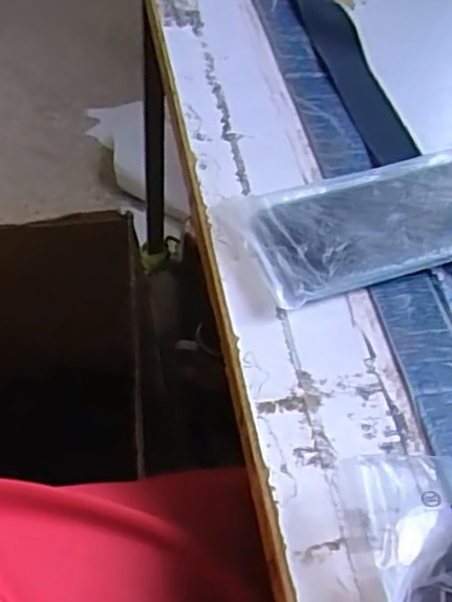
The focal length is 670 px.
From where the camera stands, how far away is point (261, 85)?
0.545 m

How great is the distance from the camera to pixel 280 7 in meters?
0.623

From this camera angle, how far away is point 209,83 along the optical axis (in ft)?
1.784

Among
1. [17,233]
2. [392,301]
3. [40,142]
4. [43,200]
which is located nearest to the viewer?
[392,301]

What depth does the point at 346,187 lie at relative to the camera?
452 millimetres

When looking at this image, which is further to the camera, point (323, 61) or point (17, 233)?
point (17, 233)

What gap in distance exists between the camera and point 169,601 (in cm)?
34.6

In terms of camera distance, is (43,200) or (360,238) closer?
(360,238)

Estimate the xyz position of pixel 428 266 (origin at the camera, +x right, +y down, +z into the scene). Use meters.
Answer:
(0.124, -0.020, 0.419)

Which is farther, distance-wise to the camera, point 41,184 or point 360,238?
point 41,184

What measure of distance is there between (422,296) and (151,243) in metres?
0.774

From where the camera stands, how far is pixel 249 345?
1.244ft

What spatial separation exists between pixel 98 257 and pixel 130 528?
24.12 inches

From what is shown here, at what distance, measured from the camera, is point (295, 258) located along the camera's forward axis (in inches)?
15.98

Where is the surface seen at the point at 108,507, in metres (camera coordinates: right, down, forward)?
(-0.065, 0.114, 0.361)

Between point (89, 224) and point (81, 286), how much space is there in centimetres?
11.4

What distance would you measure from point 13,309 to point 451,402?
0.752 meters

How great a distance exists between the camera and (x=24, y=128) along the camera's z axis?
5.500ft

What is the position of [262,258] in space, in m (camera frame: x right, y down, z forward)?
(0.022, -0.026, 0.413)

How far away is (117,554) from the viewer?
353 mm

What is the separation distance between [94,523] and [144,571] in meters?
0.037

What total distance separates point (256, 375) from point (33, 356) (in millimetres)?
738

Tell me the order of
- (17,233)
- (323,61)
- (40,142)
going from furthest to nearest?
(40,142) > (17,233) > (323,61)
